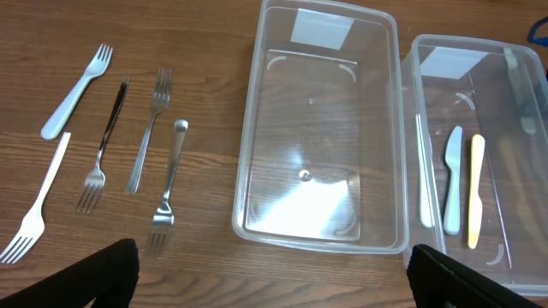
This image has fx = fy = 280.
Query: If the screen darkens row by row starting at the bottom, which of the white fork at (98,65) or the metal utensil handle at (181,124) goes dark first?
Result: the metal utensil handle
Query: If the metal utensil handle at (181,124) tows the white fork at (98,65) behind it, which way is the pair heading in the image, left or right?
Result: right
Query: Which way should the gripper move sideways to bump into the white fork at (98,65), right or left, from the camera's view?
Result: left
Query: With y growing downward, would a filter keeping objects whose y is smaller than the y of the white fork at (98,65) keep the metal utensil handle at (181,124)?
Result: no
